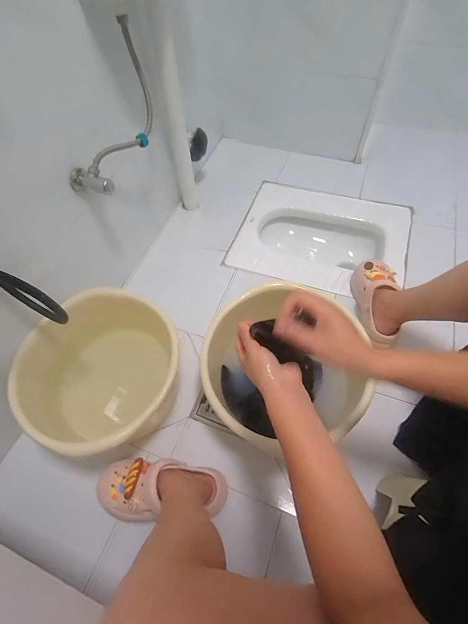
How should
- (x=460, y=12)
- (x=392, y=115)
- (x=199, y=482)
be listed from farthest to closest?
(x=392, y=115), (x=460, y=12), (x=199, y=482)

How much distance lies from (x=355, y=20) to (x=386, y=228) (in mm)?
676

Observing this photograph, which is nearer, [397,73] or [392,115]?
[397,73]

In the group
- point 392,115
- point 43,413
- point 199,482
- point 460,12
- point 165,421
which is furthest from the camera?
point 392,115

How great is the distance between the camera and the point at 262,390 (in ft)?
1.285

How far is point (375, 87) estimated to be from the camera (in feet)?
3.869

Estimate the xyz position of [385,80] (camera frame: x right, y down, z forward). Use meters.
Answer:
(0.575, -0.886, 1.181)

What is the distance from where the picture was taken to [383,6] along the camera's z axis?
97.7 cm

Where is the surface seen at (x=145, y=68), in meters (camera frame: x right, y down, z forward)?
(-0.210, -0.578, 0.727)

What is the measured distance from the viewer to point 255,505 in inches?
25.37

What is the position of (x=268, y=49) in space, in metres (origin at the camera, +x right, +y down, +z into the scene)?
(0.123, -0.950, 1.112)

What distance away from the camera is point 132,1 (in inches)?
22.90

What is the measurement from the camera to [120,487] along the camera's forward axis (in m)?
0.603

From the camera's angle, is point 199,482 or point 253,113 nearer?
point 199,482

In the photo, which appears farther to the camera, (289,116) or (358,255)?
(289,116)

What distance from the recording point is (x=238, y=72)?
3.935 ft

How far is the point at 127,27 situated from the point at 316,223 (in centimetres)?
77.3

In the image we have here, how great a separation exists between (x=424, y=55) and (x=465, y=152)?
45.0cm

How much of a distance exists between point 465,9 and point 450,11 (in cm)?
4.2

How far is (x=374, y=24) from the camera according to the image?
101.7 centimetres

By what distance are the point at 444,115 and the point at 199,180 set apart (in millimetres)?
1035

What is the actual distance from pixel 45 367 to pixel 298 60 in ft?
4.303

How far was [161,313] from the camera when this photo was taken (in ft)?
2.302
